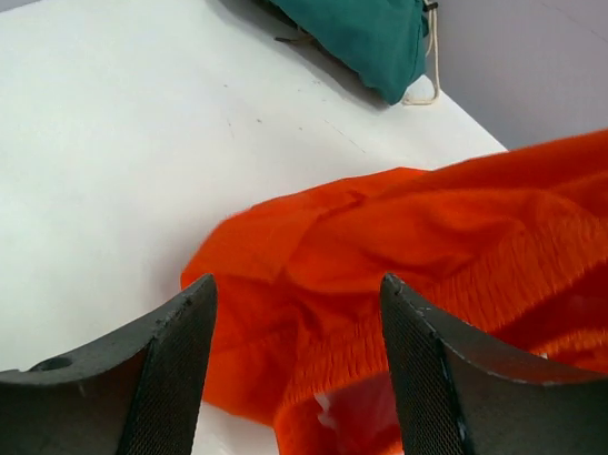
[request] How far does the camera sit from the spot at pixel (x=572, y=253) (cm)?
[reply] Its depth is about 19.6 cm.
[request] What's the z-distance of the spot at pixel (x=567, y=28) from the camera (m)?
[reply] Its depth is about 0.566 m.
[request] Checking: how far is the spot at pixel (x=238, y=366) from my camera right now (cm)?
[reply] Somewhere near 28.8 cm.
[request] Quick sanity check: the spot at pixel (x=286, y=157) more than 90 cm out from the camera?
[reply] no
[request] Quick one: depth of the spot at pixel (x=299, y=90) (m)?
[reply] Maybe 0.507 m.
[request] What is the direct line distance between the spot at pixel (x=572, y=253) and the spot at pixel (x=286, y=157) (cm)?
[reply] Estimated: 30.3 cm.
